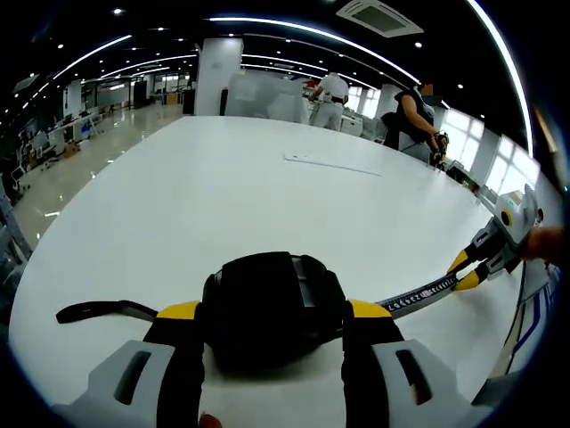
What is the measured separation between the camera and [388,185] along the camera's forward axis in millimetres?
466

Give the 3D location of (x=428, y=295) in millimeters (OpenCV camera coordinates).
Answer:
(185, 97, 167)

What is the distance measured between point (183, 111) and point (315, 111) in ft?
12.695

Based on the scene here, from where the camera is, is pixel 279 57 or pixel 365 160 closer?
pixel 365 160

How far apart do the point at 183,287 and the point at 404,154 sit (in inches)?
58.48

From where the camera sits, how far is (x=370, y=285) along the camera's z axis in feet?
0.615

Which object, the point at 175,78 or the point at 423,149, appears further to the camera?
the point at 175,78

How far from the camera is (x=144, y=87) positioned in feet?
11.066

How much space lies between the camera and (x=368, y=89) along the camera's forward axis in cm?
481.5

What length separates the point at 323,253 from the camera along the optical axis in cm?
21.8

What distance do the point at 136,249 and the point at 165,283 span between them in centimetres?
6.4

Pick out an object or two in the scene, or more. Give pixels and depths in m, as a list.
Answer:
- black tape measure case [272,304]: 0.078 m
- blade [419,292]: 0.172 m
- white power strip [331,162]: 0.496 m

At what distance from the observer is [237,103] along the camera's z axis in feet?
2.991

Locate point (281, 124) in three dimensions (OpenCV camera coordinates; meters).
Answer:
(0.003, -0.473, 0.871)

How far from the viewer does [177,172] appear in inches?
12.43

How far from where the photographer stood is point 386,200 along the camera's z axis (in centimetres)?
37.9

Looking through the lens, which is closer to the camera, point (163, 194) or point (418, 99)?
point (163, 194)

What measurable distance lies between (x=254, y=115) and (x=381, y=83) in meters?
6.431
